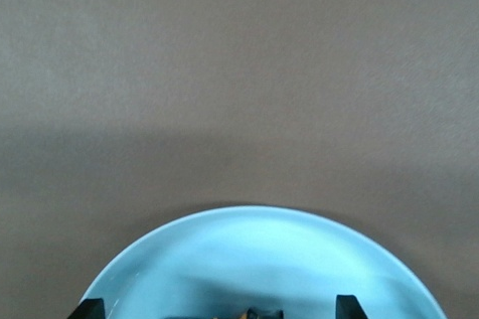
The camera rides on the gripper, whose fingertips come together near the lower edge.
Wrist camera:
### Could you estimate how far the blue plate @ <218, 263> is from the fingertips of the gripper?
The distance separating the blue plate @ <218, 263> from the fingertips is 2.4 centimetres.

